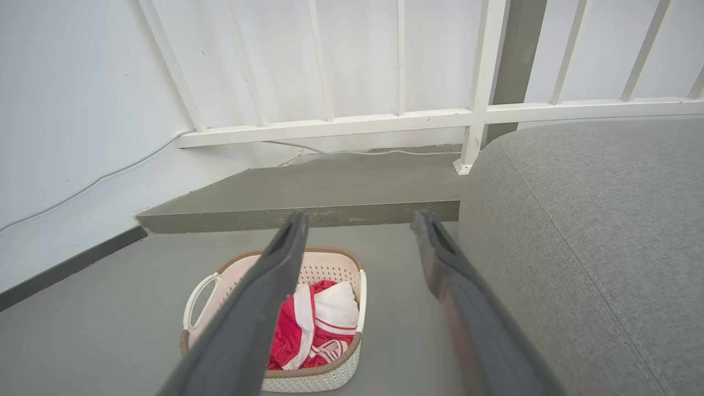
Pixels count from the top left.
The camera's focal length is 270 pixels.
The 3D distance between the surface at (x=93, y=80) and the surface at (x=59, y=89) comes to 7.3 centimetres.
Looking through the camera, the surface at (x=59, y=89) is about 57.3 centimetres away.
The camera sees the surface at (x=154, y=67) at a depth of 67.5 centimetres.
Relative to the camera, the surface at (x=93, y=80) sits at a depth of 60.7 centimetres.
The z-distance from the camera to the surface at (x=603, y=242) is 23.5 centimetres.
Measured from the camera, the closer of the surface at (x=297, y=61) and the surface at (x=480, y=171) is the surface at (x=480, y=171).
